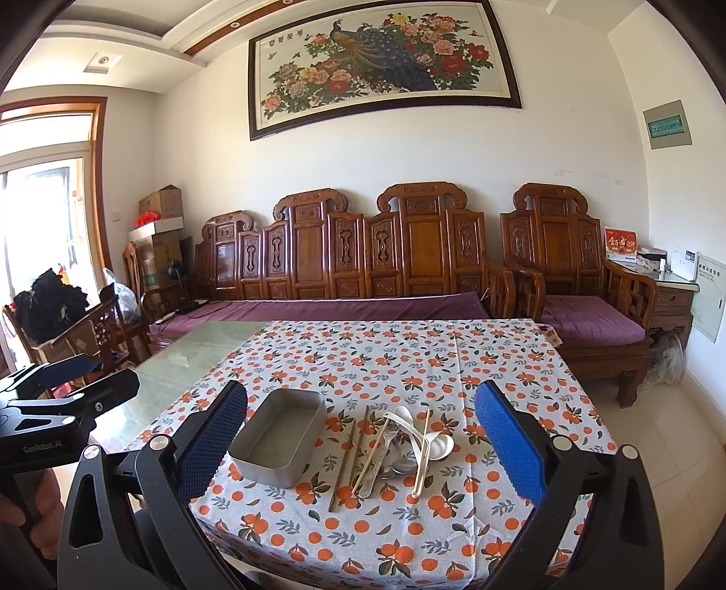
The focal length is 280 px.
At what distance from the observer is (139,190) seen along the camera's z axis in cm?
179.8

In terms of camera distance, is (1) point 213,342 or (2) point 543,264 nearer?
(1) point 213,342

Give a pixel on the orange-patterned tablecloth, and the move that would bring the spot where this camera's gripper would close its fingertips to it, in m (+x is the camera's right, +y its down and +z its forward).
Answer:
(386, 358), offset (0.067, 0.103, 0.613)

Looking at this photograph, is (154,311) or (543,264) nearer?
(543,264)

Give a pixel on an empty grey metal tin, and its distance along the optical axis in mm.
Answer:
(278, 435), 488 mm

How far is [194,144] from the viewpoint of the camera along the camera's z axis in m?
1.74

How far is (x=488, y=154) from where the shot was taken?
4.394 feet

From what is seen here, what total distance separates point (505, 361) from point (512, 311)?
0.37 meters

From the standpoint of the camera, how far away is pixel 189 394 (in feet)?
2.05

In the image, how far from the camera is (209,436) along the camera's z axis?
0.262ft

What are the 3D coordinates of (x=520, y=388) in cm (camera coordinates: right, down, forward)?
(35.5, 18.4, 53.3)

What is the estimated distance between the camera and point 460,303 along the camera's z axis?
134.3 centimetres

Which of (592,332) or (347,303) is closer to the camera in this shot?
(592,332)

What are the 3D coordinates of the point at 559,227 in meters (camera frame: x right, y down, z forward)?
(1.157, -0.459, 1.287)

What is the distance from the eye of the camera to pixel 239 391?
0.11 m

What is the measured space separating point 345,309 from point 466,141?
120.7 cm

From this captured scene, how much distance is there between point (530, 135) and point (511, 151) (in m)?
0.18

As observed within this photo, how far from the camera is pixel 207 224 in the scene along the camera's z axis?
6.231ft

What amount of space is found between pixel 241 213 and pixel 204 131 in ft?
2.87
